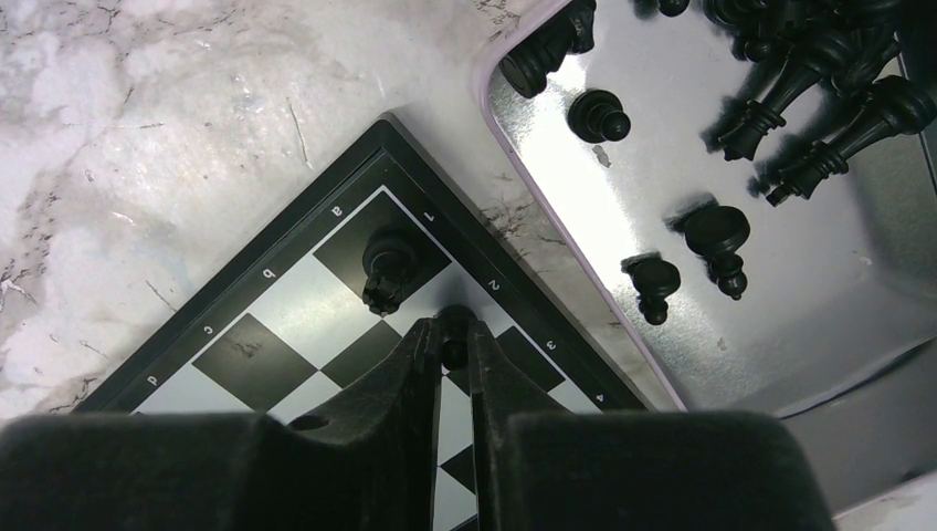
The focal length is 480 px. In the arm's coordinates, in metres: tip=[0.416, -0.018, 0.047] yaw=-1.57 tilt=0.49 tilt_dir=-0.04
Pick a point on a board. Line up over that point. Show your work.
Board: pixel (274, 336)
Where the gripper would land: (454, 309)
Gap right in the image ≈ -0.062 m
Gap up in the image ≈ -0.009 m
Image right, in the arm's axes = (cos(yaw), sin(yaw)) = (cos(-1.57), sin(-1.57)) = (0.001, -1.000)
Image up, in the arm's axes = (-sin(yaw), cos(yaw)) = (1.000, 0.001)
Move = gap right × image right + gap up × image up = -0.062 × (0.001, -1.000) + (-0.009) × (1.000, 0.001) = (-0.009, 0.062) m
Target = tip + move = (0.416, -0.018) + (-0.009, 0.062) = (0.407, 0.044) m
Length of the move = √((-0.009)² + 0.062²) = 0.063 m
Lined up before moving (within 0.02 m)? 0.063 ≥ 0.02, so no
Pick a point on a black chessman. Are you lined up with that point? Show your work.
Black chessman: pixel (818, 58)
Where the gripper would land: (454, 309)
Gap right in the image ≈ 0.102 m
Gap up in the image ≈ 0.078 m
Image right, in the arm's axes = (cos(yaw), sin(yaw)) = (cos(-1.57), sin(-1.57)) = (0.001, -1.000)
Image up, in the arm's axes = (-sin(yaw), cos(yaw)) = (1.000, 0.001)
Move = gap right × image right + gap up × image up = 0.102 × (0.001, -1.000) + 0.078 × (1.000, 0.001) = (0.078, -0.102) m
Target = tip + move = (0.416, -0.018) + (0.078, -0.102) = (0.494, -0.120) m
Length of the move = √(0.078² + (-0.102)²) = 0.128 m
Lined up (within 0.02 m)? 0.128 ≥ 0.02, so no
